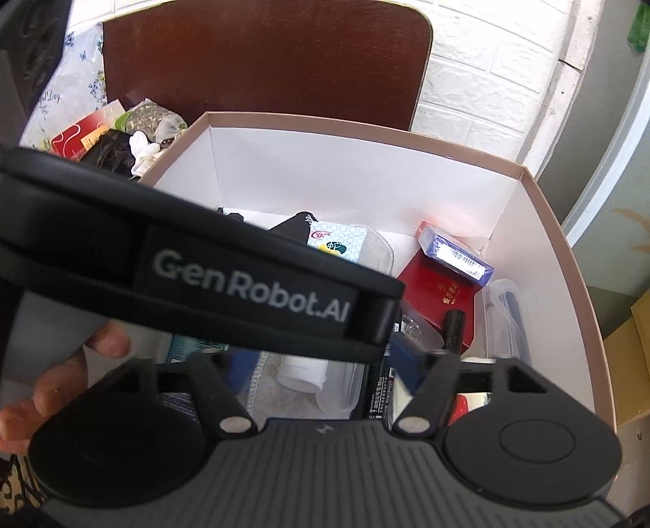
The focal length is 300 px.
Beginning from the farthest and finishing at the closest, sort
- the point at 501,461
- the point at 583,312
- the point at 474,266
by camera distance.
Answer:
the point at 474,266
the point at 583,312
the point at 501,461

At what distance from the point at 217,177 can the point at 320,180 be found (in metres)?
0.106

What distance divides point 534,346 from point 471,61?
0.372m

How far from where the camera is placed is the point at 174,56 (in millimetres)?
313

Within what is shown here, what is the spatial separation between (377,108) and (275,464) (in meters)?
0.396

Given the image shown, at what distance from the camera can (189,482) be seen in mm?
38

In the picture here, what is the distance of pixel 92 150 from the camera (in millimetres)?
307

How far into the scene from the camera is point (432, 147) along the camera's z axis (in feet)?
0.775

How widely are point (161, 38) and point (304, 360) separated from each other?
0.454 m

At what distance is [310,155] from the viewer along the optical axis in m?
0.257

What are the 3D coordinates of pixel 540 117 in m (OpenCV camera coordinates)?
(0.330, -0.228, 0.338)

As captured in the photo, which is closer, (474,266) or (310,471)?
(310,471)

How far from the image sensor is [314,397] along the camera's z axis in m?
0.173

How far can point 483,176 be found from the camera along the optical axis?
9.65 inches

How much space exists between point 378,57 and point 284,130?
0.178 m

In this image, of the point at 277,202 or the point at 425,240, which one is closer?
the point at 425,240

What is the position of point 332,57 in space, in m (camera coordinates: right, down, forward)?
(0.007, -0.257, 0.308)

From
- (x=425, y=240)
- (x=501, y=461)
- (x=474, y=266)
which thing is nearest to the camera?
(x=501, y=461)

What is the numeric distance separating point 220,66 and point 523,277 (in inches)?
17.03

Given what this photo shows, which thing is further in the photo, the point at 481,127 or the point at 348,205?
the point at 481,127

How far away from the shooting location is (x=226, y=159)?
26.5 cm

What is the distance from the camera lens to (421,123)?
404 millimetres

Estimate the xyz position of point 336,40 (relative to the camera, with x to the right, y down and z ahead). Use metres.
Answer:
(0.011, -0.271, 0.290)
